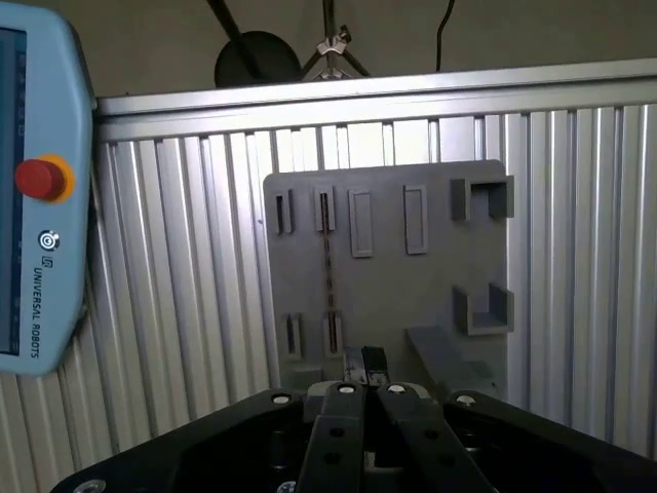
Guess how far the spot at (565, 318) is from the lens. Reply in plain English.

Estimated at 36.9 centimetres.

The spot at (116, 202) is how far from the spot at (304, 416)? Reply in plain English.

Roughly 31.4 centimetres.

Depth-wise, how much farther is the spot at (116, 202) than the spot at (304, 416)? Reply in plain English.

The spot at (116, 202) is 24.1 centimetres farther back.

Give me the range from the camera to the spot at (267, 325). Reply in plain English.

Roughly 37.2 centimetres.

Who's closer to the camera, the spot at (350, 308) or the spot at (523, 420)? Reply in plain English.

It looks like the spot at (523, 420) is nearer.

